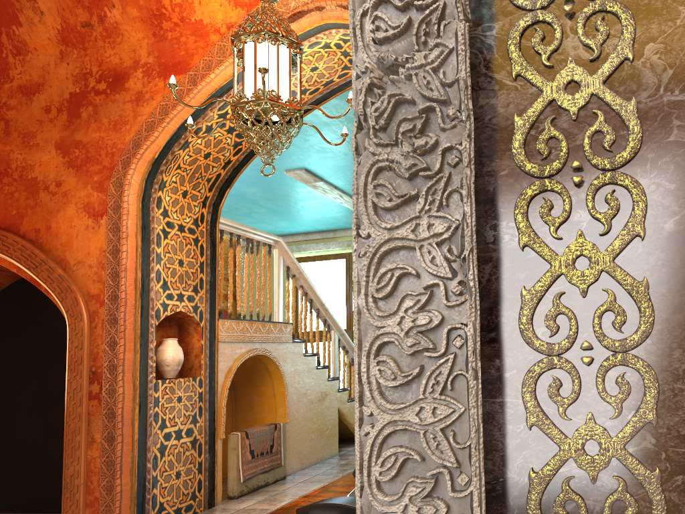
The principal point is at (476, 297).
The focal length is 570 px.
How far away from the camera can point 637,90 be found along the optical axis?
109cm

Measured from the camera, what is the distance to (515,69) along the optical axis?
1.14m

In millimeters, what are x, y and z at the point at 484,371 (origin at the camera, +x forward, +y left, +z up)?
(1102, -12, -142)

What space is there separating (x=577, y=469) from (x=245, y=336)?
6.26 meters

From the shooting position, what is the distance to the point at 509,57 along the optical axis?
1.14 m

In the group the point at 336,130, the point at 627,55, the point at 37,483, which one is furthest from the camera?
the point at 336,130

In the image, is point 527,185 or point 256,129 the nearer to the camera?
point 527,185

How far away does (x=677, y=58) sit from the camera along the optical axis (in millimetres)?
1078

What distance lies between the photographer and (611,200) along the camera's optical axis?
1.07 metres

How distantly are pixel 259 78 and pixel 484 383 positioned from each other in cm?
338

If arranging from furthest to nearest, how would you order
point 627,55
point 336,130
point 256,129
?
point 336,130 > point 256,129 > point 627,55

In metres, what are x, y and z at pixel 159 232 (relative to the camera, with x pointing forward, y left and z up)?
(5.40, 3.05, 0.62)

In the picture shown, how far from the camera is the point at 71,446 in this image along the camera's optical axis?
16.5 ft

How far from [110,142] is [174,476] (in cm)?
318

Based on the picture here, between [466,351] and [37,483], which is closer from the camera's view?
[466,351]

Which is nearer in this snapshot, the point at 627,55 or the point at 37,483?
the point at 627,55

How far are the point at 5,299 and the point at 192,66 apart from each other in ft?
11.9

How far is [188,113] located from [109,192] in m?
1.03

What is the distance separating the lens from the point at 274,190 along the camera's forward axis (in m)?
9.90

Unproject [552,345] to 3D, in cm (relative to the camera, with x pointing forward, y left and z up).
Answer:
(107, -14, -9)

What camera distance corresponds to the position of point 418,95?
1082 mm

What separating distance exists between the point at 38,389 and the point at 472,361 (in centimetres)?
708

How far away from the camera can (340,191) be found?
10.1 m
